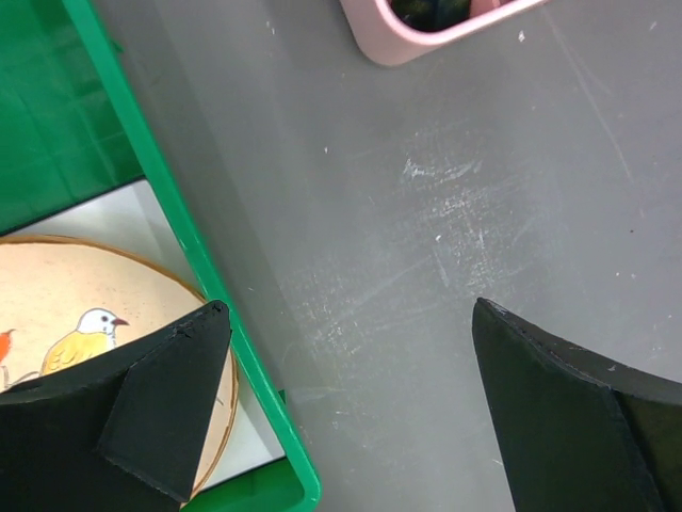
In the pointing direction, the distance still to close between the jaws and the pink box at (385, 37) is 0.159 metres.
Along the gripper's pointing direction, the green tray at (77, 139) lies ahead of the fingertips by 0.142 metres.
